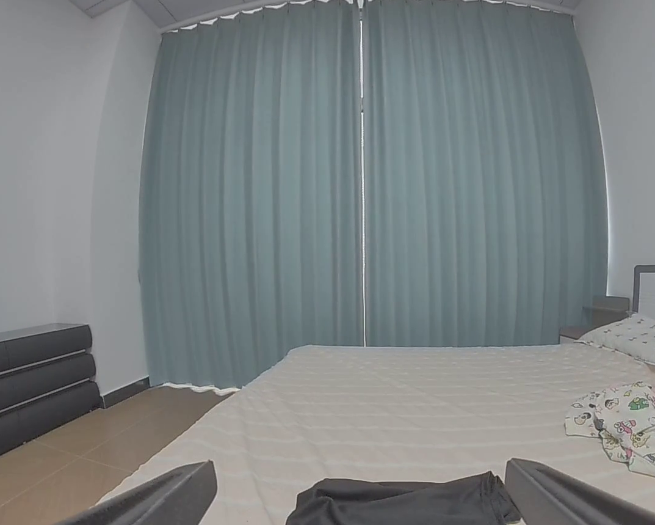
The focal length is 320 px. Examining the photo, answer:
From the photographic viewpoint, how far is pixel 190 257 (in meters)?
2.173

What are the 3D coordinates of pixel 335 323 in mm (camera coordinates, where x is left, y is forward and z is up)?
(-47, 1979, -383)

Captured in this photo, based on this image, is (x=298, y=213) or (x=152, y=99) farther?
(x=152, y=99)

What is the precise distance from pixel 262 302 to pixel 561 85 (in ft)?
8.558

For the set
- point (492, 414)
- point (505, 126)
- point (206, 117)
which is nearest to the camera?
point (492, 414)

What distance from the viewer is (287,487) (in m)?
0.460

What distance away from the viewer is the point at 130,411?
1.698m

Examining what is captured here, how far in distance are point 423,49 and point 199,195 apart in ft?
6.090

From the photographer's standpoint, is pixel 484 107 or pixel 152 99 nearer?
pixel 484 107

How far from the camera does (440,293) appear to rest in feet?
6.161

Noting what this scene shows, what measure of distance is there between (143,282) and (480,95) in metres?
2.706

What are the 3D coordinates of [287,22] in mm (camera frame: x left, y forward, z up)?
(324, 2129, 1806)

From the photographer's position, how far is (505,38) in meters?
1.877

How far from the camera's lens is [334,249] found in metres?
2.006

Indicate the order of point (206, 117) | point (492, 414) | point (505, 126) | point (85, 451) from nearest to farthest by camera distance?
point (492, 414) → point (85, 451) → point (505, 126) → point (206, 117)

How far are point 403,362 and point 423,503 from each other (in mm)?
963

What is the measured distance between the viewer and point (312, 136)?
2058 millimetres

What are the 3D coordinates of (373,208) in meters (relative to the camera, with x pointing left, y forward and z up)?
(-0.280, 1.970, 0.342)

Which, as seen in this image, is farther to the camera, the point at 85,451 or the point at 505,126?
the point at 505,126

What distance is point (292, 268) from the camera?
2049mm

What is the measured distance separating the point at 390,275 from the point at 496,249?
2.277 ft

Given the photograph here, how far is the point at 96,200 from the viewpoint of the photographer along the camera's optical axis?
1820 millimetres

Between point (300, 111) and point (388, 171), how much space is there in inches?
28.50
